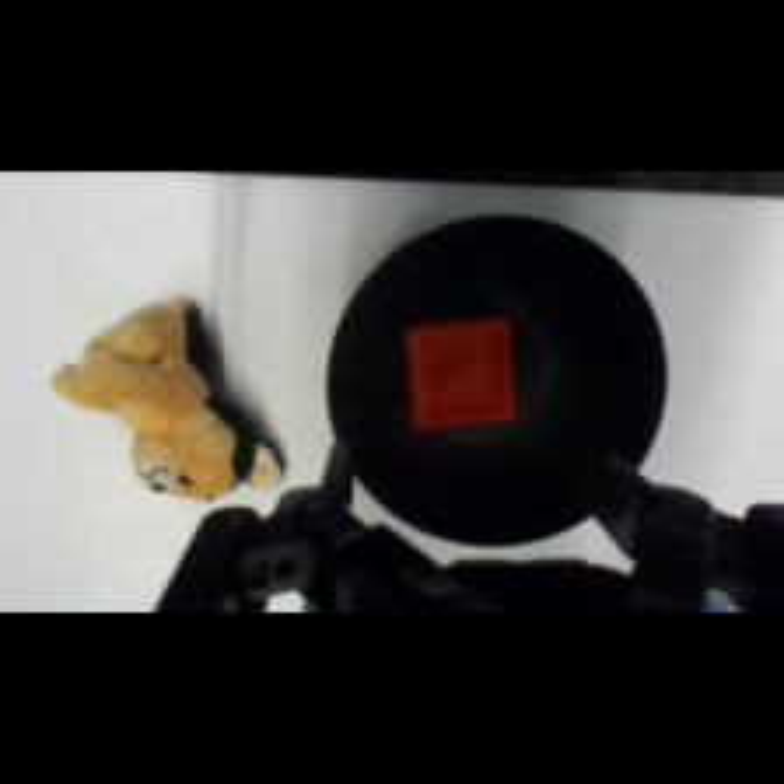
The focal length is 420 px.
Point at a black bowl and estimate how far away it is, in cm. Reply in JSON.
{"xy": [586, 341], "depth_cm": 25.2}
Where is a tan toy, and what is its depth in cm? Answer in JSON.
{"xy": [152, 372], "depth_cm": 22.9}
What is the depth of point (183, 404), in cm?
24.2
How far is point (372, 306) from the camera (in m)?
0.227
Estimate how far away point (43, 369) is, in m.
0.296
